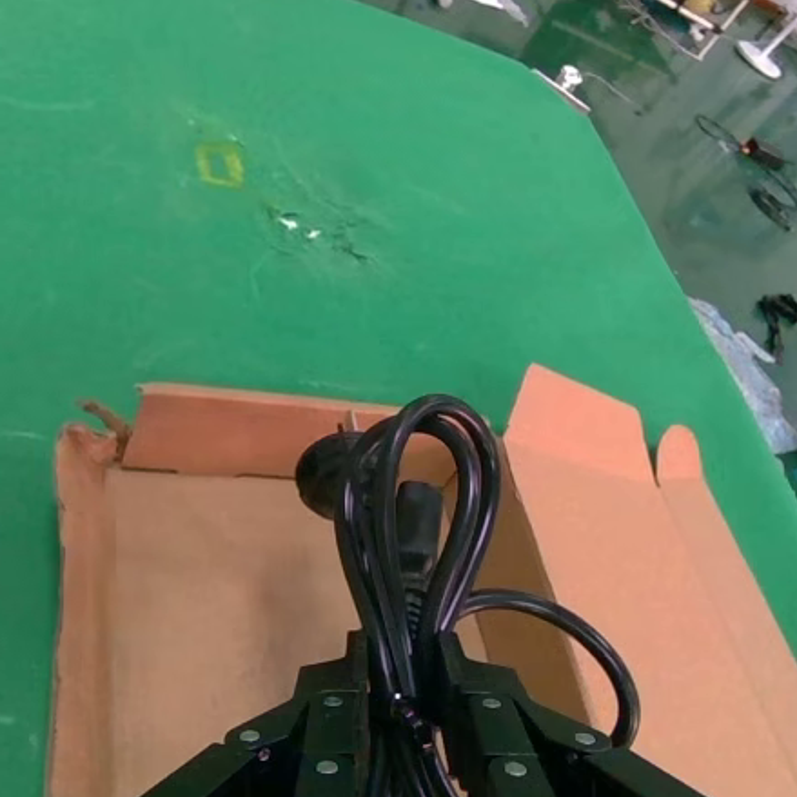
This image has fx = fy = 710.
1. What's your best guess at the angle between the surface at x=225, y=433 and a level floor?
82°.
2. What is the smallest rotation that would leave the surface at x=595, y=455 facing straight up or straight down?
25°.
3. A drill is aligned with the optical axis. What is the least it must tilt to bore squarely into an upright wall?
44°.
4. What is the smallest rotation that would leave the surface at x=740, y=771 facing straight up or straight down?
13°.
